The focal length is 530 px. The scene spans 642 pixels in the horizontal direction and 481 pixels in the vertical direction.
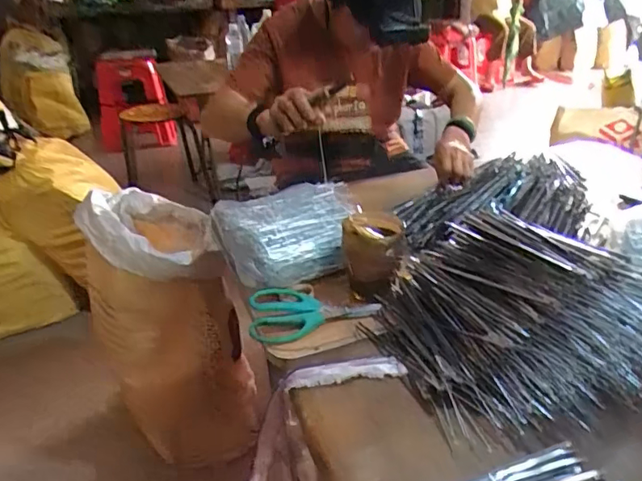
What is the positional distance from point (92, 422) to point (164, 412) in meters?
0.316

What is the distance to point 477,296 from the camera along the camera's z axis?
0.594 metres

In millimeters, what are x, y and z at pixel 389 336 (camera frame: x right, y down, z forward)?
(87, 120, 657)

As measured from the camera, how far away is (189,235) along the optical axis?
1.160 meters

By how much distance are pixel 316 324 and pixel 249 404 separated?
606 millimetres

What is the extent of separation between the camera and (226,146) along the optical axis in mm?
2095

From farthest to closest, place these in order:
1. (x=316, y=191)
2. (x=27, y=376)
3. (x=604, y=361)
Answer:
1. (x=27, y=376)
2. (x=316, y=191)
3. (x=604, y=361)

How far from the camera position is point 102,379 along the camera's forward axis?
147.9 cm

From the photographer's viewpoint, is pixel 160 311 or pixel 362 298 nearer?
pixel 362 298

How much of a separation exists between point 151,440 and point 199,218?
1.677 feet

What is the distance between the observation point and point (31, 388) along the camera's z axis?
1.513 meters

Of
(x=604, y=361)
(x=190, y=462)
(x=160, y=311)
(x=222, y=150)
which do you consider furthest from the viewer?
(x=222, y=150)

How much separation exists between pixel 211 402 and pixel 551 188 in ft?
2.763

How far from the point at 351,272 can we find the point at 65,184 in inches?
37.53

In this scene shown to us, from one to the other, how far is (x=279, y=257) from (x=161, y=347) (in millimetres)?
474

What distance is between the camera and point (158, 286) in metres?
1.081

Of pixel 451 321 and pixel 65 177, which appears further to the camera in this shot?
pixel 65 177

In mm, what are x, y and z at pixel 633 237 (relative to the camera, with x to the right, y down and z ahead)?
(483, -4, 781)

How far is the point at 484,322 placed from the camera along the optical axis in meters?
0.575

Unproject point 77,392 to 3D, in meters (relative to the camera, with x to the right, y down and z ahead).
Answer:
(-0.660, 0.414, 1.478)

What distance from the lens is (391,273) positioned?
0.714 metres

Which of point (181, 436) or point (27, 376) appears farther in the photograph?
point (27, 376)

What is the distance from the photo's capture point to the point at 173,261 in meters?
1.002
